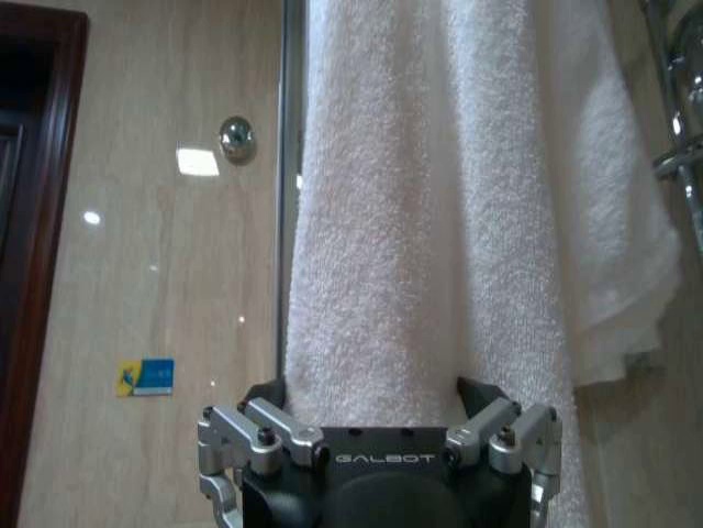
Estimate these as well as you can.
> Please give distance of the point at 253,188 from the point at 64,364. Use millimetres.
526 mm
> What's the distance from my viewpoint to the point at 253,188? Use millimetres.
953 mm
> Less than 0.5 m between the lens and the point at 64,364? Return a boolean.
false
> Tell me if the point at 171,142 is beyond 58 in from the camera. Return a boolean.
false
